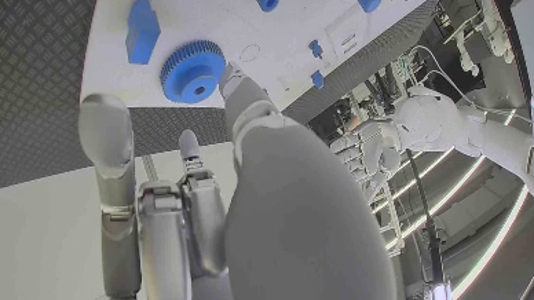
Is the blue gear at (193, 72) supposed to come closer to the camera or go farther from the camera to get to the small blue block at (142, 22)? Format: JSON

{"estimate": "closer"}

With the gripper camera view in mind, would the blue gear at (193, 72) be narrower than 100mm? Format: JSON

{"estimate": true}

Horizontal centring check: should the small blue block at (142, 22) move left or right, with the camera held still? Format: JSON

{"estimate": "right"}

